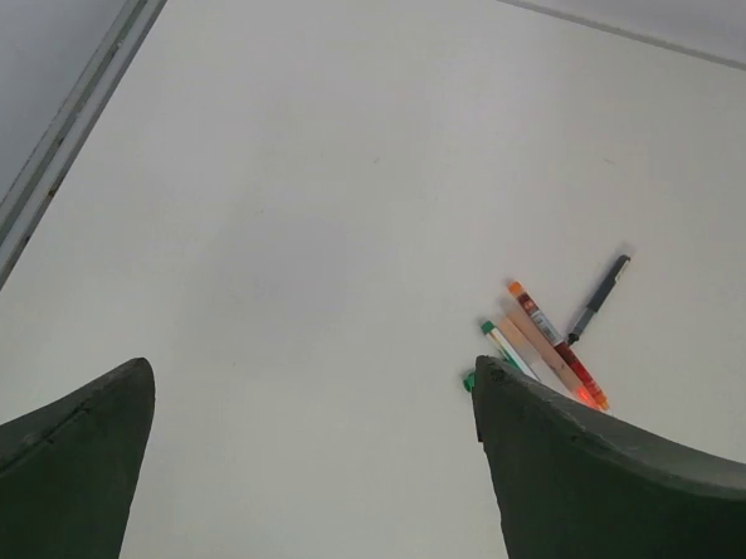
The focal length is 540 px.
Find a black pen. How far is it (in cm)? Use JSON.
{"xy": [620, 263], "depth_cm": 45.0}
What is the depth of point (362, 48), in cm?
52.5
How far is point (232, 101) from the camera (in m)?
0.48
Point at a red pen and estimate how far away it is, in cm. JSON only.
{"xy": [517, 290], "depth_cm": 43.2}
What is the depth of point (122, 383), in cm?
12.4
